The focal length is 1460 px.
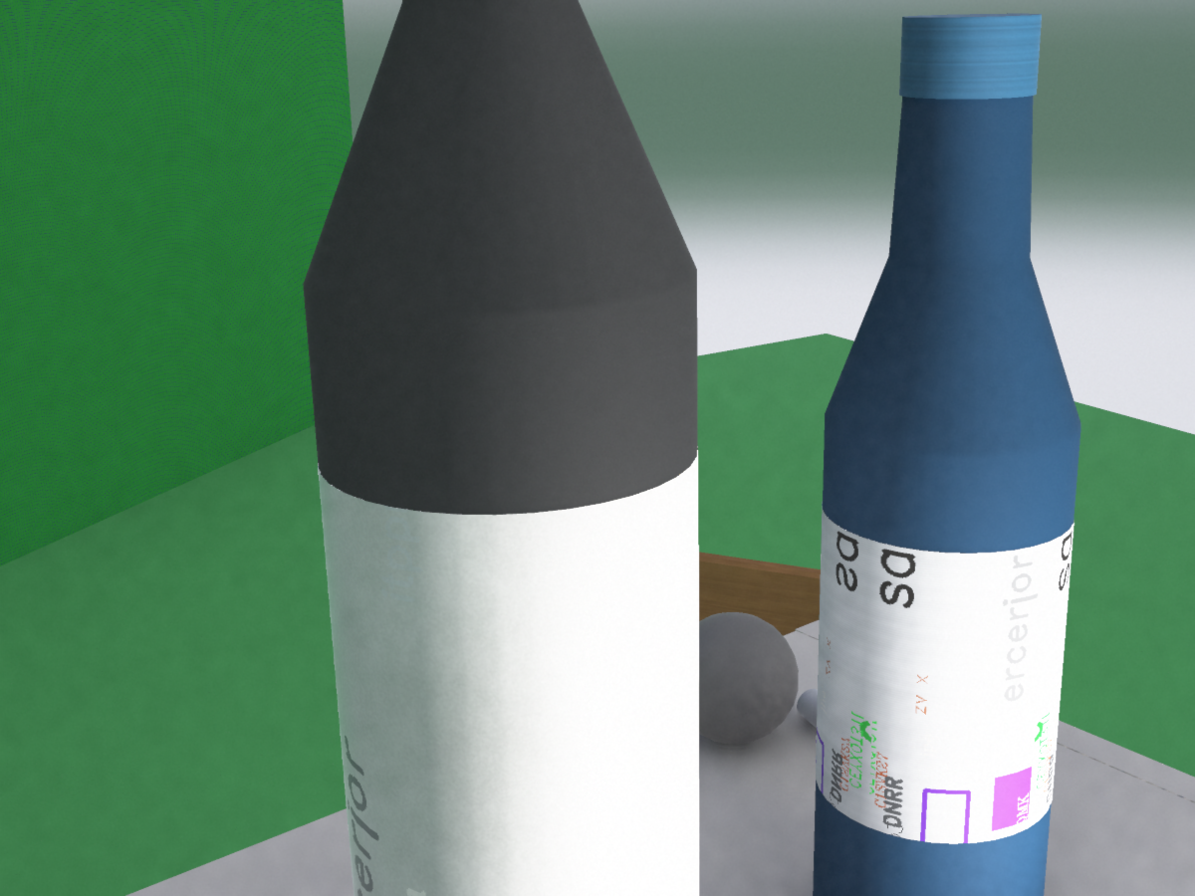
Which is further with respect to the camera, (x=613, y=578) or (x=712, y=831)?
(x=712, y=831)

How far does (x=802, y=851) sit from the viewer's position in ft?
1.381

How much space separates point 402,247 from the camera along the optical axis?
252mm

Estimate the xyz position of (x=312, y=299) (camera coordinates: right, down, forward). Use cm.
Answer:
(-5.2, -2.7, 26.8)

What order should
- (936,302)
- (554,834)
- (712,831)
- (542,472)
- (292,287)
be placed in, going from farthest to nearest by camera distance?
(292,287)
(712,831)
(936,302)
(554,834)
(542,472)

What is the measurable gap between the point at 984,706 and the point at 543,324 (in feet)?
0.519

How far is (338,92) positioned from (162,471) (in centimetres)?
160.2

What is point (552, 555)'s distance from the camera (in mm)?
262

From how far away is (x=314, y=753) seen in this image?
10.194 ft

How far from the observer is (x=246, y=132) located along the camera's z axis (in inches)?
195.19

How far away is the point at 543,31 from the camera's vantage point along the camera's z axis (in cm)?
25.6

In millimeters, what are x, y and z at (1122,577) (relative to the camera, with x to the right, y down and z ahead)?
(1410, 349, 3917)

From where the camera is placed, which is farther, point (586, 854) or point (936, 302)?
point (936, 302)

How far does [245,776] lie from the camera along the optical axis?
9.915ft

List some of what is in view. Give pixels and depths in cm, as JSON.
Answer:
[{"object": "bottle", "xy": [947, 504], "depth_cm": 32.7}]

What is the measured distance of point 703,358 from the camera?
634.1cm

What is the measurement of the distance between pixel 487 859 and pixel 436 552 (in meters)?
0.063

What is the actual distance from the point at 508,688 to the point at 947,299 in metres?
0.135
